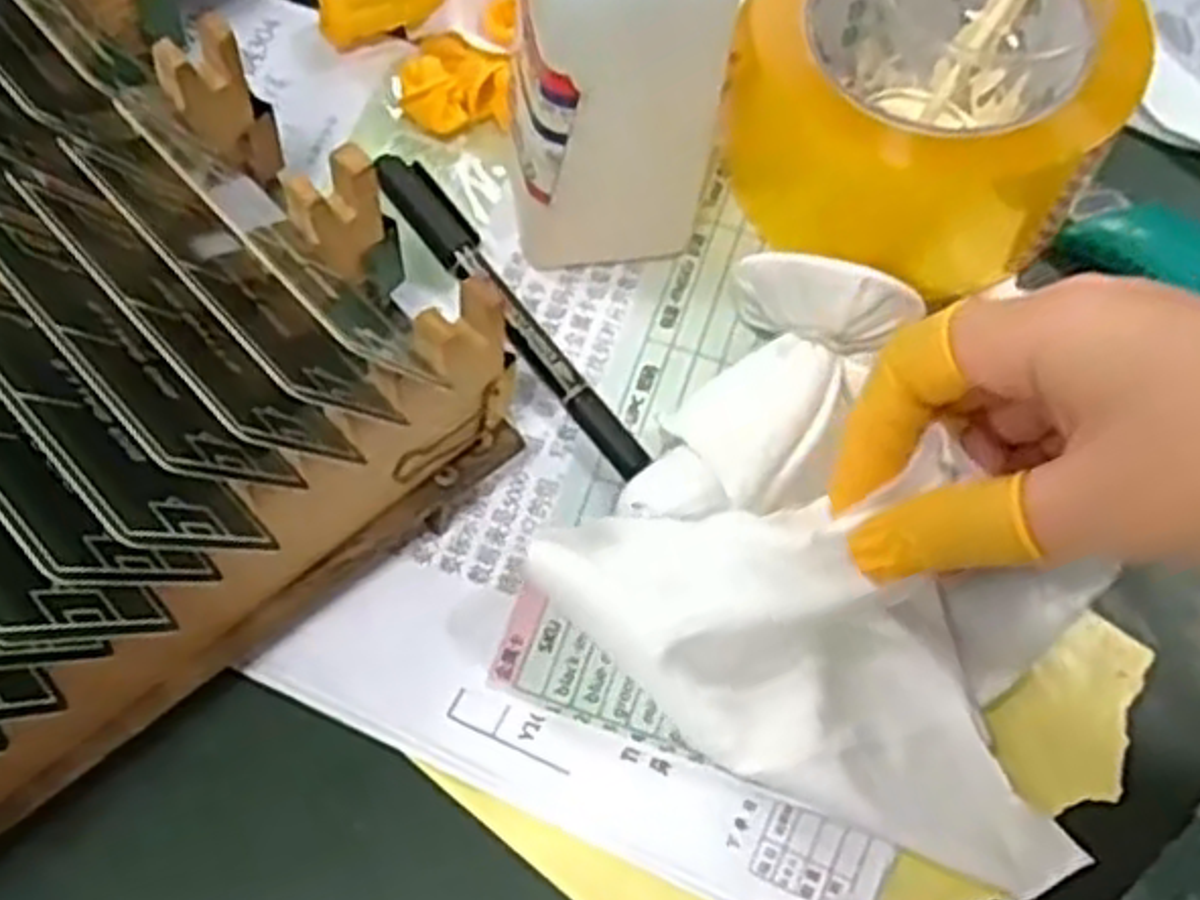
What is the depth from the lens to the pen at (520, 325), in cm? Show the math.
Edge pixels: (383, 155), (637, 472)
True size across the line of sight ≈ 12.3 cm
Apparent size = √((637 - 383)² + (472 - 155)²) = 406 px
Focal length ≈ 1190 px
Distance from the camera = focal length · true size / apparent size = 1190 · 12.3 / 406 = 36.1 cm
